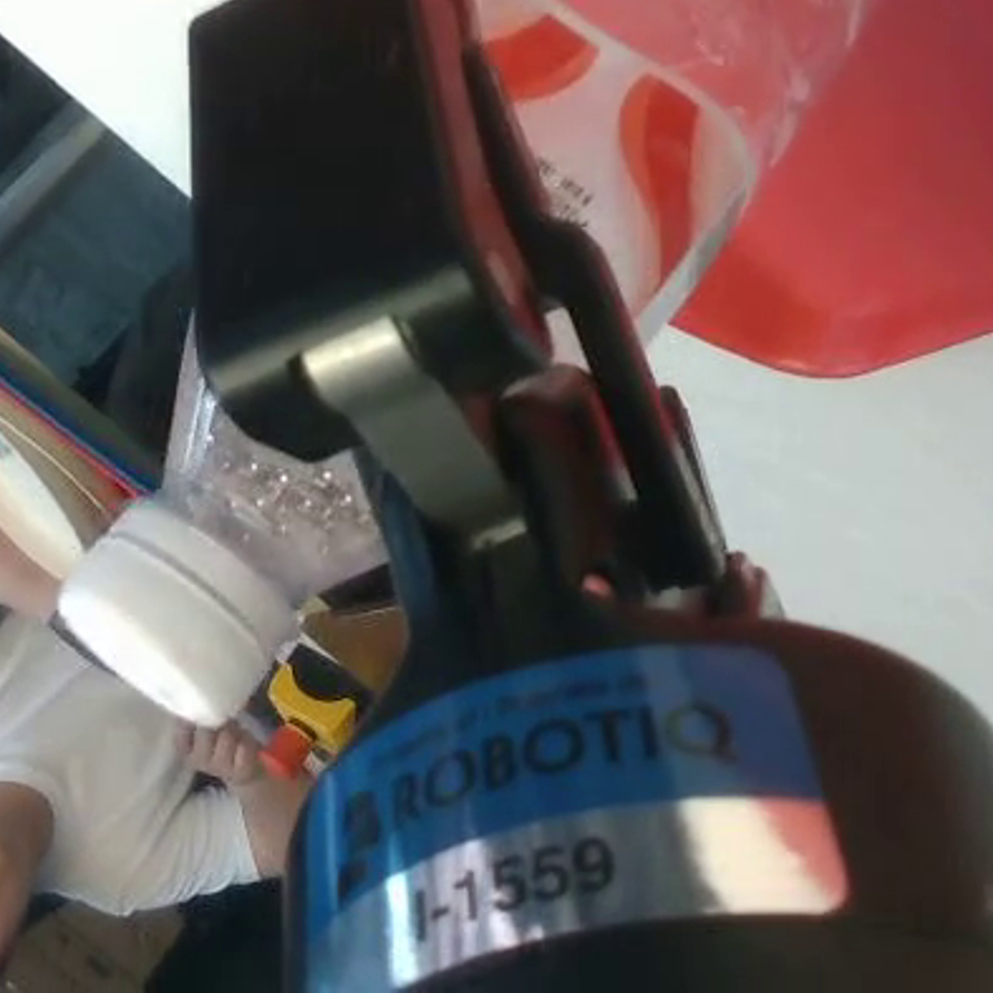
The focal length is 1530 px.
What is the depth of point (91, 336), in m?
3.31
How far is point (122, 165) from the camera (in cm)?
256.0
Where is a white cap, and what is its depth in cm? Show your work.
Position in the image: (162, 601)
Opposite edges: (91, 550), (260, 677)
Apparent size = √((260 - 91)² + (677 - 550)²) = 211 px
True size ≈ 3.1 cm
Distance = focal length · true size / apparent size = 1530 · 3.1 / 211 = 22.5 cm
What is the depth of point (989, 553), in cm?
49.7
